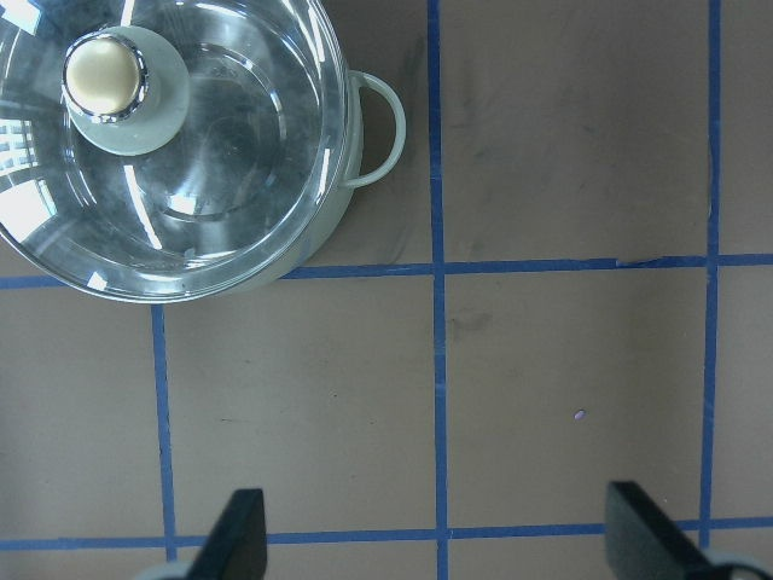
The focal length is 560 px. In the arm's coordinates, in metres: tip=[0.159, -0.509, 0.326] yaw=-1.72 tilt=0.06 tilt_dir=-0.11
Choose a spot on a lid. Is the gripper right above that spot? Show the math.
Lid: at (160, 180)
Where the gripper would land: (405, 344)
Gap right in the picture ≈ -0.170 m
Gap up in the picture ≈ 0.130 m
Picture right, in the arm's axes = (cos(yaw), sin(yaw)) = (cos(-1.72), sin(-1.72)) = (-0.149, -0.989)
Picture up, in the arm's axes = (-sin(yaw), cos(yaw)) = (0.989, -0.149)
Move = gap right * picture right + gap up * picture up = -0.170 * (-0.149, -0.989) + 0.130 * (0.989, -0.149) = (0.154, 0.149) m
Target = tip + move = (0.159, -0.509) + (0.154, 0.149) = (0.313, -0.360) m
Distance to move = sqrt(0.154^2 + 0.149^2) = 0.214 m
Lined up (within 0.02 m)? 0.214 >= 0.02, so no
